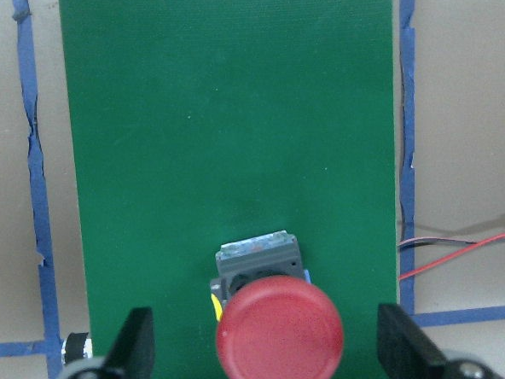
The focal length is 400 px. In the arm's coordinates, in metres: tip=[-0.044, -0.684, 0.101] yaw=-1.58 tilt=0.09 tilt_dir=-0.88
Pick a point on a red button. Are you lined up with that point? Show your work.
Red button: at (280, 327)
Where the gripper would land: (262, 317)
Error right in the image ≈ 0.005 m
Error up in the image ≈ 0.001 m
Image right, in the arm's axes = (cos(yaw), sin(yaw)) = (cos(-1.58), sin(-1.58)) = (-0.009, -1.000)
Image up, in the arm's axes = (-sin(yaw), cos(yaw)) = (1.000, -0.009)
Move = error right × image right + error up × image up = 0.005 × (-0.009, -1.000) + 0.001 × (1.000, -0.009) = (0.001, -0.005) m
Target = tip + move = (-0.044, -0.684) + (0.001, -0.005) = (-0.043, -0.689) m
Distance to move = √(0.001² + (-0.005)²) = 0.005 m
Lined up (within 0.02 m)? 0.005 < 0.02, so yes
